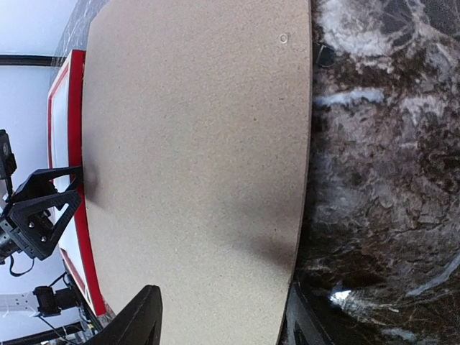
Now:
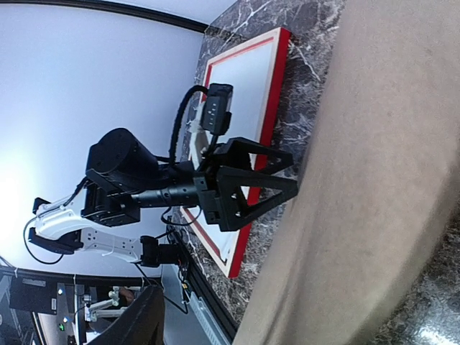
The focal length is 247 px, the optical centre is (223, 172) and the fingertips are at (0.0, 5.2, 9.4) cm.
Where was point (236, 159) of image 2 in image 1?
[38, 190]
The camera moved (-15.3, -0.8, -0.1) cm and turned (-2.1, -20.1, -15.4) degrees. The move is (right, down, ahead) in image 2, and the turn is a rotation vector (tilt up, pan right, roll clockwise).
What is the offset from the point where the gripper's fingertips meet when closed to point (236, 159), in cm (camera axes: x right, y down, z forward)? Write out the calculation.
In image 1: (38, 190)
Lens distortion: too large to triangulate
Depth by eye ≈ 32.4 cm
Right of the camera = (x - centre x) * depth / focal length = (236 - 223) * 32.4 / 247 = 1.7 cm
Down from the camera = (y - centre y) * depth / focal length = (159 - 172) * 32.4 / 247 = -1.7 cm
Offset = (right, down, depth) - fingertips = (1.7, -1.7, 32.4) - (0.0, 5.2, 9.4) = (1.7, -6.9, 23.0) cm
Is that point where the fingertips would close? no
